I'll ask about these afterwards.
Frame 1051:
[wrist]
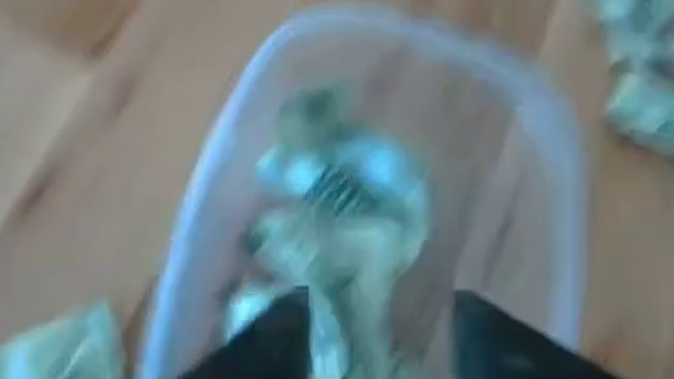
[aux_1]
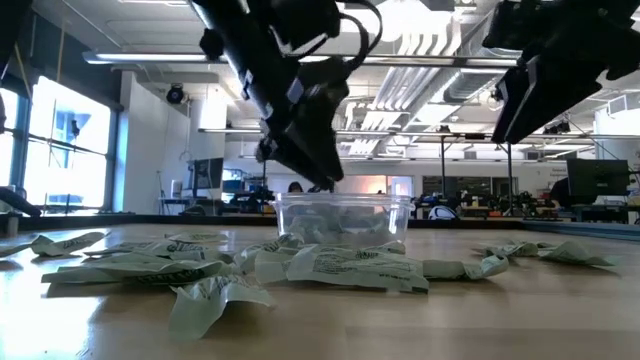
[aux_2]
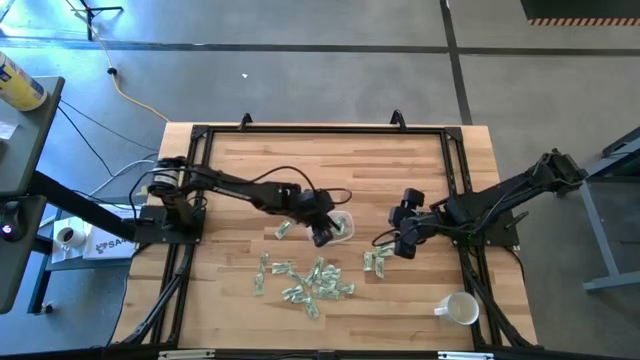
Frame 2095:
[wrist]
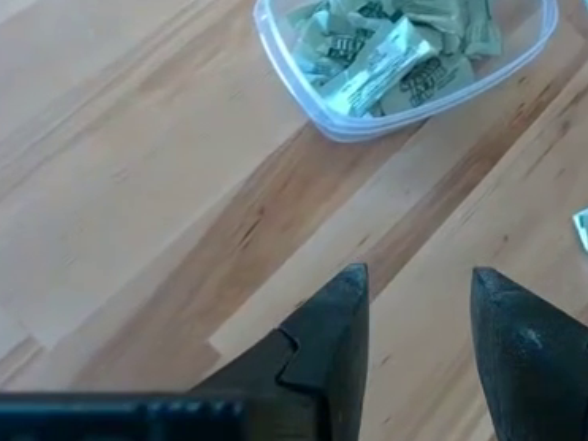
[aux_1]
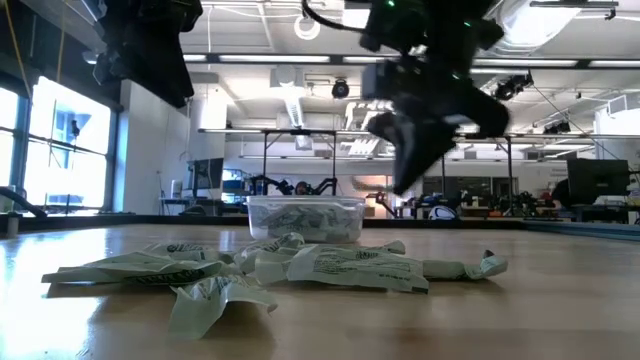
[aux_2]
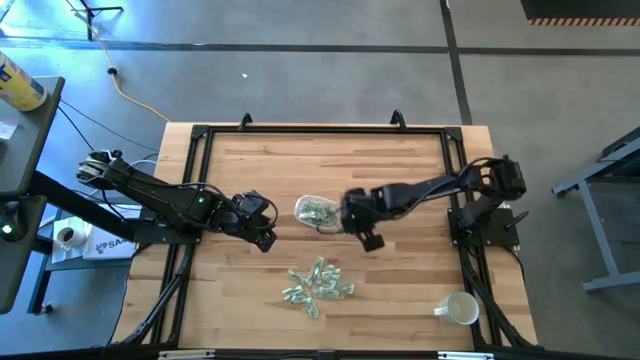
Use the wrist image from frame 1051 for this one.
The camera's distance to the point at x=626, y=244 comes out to 201 millimeters.
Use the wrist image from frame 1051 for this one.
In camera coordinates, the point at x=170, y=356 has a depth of 154 millimeters.
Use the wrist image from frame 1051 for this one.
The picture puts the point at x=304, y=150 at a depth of 171 millimeters.
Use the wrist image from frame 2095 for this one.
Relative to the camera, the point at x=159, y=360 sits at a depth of 241 millimeters.
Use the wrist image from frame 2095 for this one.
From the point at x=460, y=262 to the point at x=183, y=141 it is 152 millimeters.
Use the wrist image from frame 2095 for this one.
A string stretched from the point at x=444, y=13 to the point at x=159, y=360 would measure 213 millimeters.
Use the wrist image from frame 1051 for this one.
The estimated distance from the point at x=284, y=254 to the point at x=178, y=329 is 38 millimeters.
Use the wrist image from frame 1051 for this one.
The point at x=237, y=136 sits 175 millimeters from the camera.
